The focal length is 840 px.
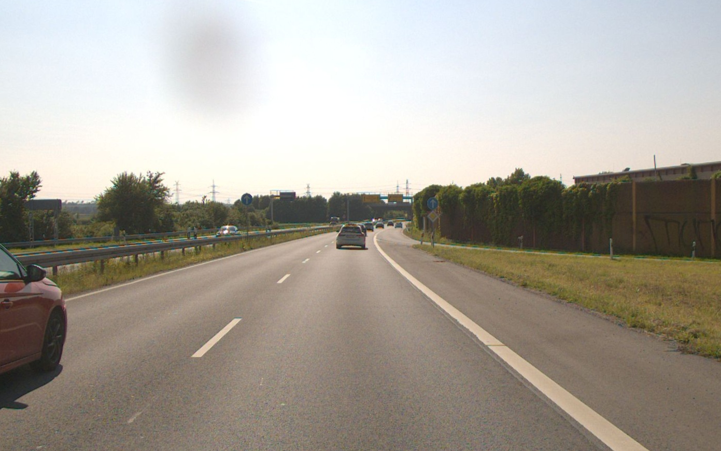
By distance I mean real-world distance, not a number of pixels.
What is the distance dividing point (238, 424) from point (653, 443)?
3.08 m

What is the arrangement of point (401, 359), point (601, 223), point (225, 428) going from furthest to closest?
point (601, 223) → point (401, 359) → point (225, 428)

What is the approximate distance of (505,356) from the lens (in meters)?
9.89

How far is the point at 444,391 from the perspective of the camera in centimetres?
774

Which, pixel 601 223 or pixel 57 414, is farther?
pixel 601 223

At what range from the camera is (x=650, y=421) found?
6625 millimetres

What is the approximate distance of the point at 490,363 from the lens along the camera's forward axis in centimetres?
938

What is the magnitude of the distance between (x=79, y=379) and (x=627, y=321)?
9027mm

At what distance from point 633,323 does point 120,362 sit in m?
8.09

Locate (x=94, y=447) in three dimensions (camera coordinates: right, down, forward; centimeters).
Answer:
(-182, 145, 573)

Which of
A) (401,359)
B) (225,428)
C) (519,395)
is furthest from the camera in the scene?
(401,359)

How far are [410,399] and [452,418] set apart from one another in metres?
0.74

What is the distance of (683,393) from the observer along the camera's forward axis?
7831mm

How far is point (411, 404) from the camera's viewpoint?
7.24 m

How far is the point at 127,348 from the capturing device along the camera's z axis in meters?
10.3

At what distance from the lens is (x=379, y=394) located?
7.54 metres

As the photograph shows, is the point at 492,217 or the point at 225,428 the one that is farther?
the point at 492,217

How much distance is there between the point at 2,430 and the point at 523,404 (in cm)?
423

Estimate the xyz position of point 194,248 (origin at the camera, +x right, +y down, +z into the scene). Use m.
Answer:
(-7.51, 1.01, 37.90)

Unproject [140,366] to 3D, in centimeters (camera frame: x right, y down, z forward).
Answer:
(-233, 142, 886)

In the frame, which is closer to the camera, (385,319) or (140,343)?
(140,343)

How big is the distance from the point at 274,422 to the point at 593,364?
14.2 ft

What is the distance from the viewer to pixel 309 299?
17.1 m
